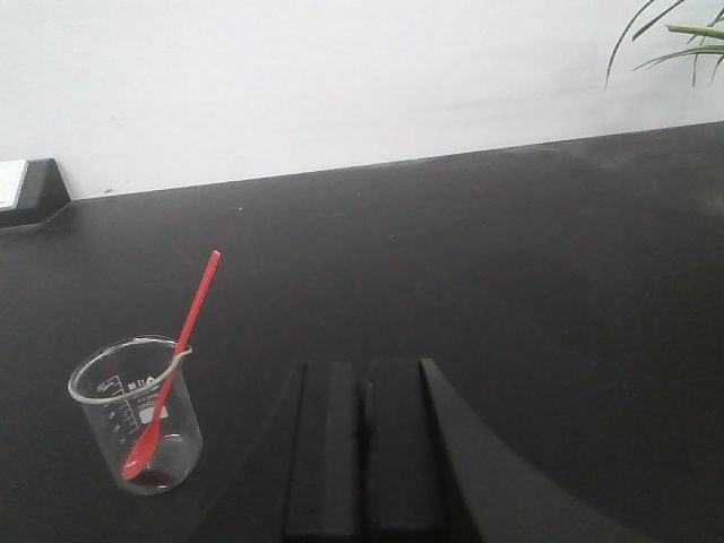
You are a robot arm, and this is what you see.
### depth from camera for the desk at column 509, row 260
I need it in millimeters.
Roughly 552 mm from the viewpoint.

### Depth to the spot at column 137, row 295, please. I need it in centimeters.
About 57.0 cm.

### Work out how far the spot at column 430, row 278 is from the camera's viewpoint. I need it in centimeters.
Estimated at 53.7 cm.

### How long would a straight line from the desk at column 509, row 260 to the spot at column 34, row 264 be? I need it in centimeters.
About 54.5 cm, straight-line.

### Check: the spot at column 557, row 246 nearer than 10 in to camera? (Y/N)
N

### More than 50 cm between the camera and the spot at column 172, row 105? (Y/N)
Y

